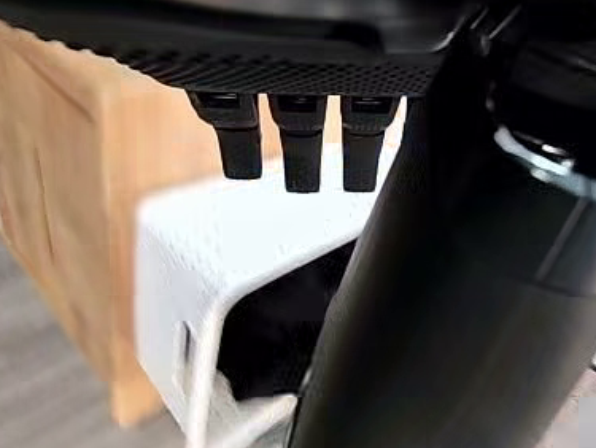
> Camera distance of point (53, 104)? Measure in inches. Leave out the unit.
16.4
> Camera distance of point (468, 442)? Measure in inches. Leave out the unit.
2.6
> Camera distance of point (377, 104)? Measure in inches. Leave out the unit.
5.4
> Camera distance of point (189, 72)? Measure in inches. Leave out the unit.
3.4
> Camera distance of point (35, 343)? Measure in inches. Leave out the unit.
41.2
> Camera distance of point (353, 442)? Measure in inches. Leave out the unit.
2.9
